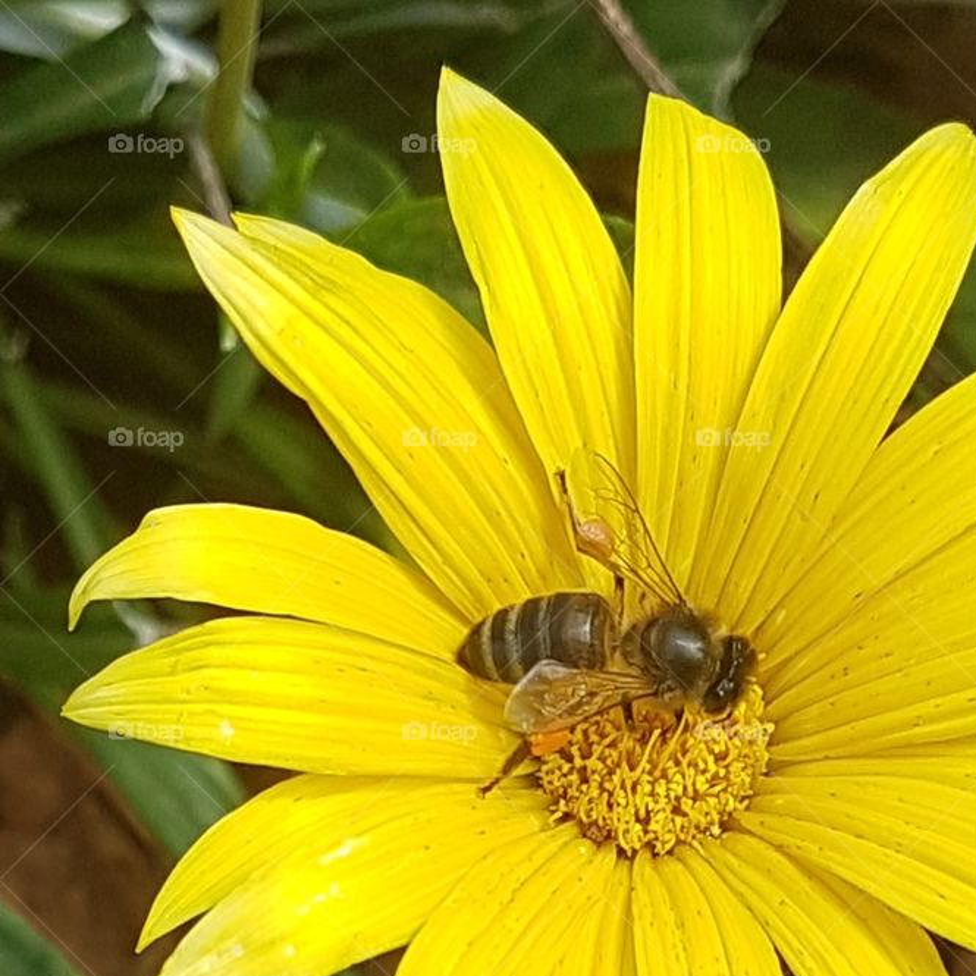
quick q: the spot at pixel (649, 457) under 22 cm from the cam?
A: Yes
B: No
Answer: A
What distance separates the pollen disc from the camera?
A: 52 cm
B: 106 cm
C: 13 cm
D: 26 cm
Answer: C
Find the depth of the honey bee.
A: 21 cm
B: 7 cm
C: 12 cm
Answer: C
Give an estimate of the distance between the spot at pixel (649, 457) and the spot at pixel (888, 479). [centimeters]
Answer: 1 cm
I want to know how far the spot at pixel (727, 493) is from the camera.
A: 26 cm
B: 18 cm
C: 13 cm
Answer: C
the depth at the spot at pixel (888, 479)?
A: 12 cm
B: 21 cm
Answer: A
